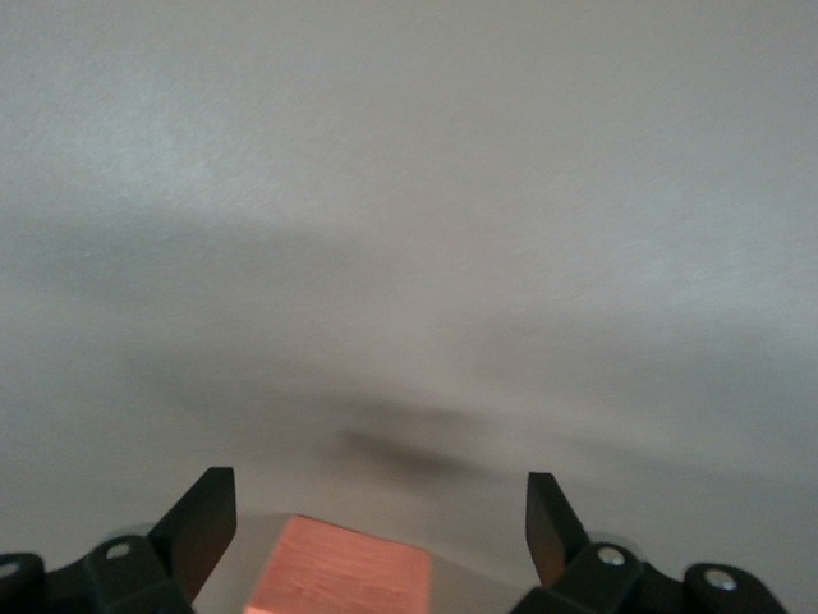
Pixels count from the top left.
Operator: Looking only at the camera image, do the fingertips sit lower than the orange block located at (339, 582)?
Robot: no
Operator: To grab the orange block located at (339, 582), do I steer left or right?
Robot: left
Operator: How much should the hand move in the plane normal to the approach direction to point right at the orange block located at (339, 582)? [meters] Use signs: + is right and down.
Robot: [-0.018, 0.042]
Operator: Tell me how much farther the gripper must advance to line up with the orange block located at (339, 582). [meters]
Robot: 0.018
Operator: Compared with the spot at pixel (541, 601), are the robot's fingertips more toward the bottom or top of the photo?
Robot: top
